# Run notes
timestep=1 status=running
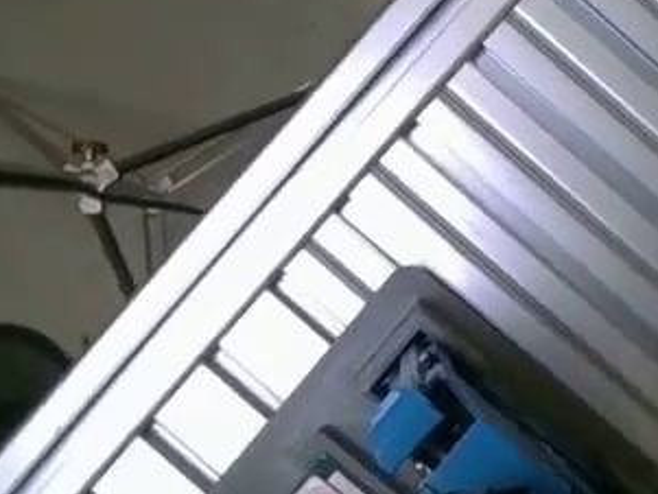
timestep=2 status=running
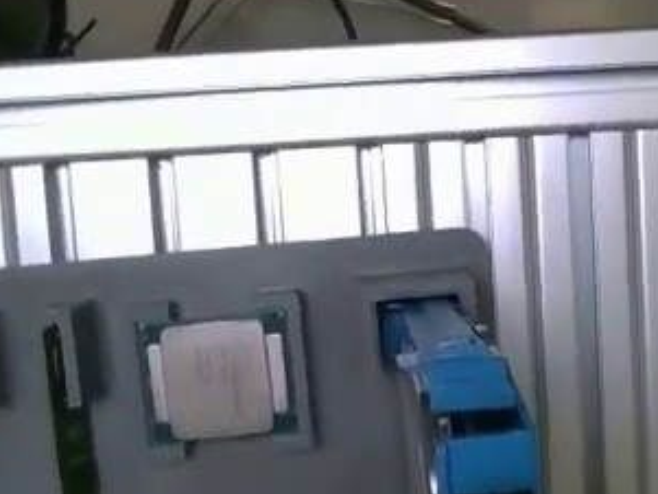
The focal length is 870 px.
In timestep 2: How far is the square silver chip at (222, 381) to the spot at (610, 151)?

approx 6.8 inches

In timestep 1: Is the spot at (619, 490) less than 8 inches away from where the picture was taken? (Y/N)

N

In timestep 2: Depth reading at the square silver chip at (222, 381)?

12.5 inches, roughly.

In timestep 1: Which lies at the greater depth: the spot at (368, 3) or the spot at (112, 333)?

Looks like the spot at (368, 3).

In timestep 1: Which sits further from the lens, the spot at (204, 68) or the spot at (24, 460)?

The spot at (204, 68) is farther.

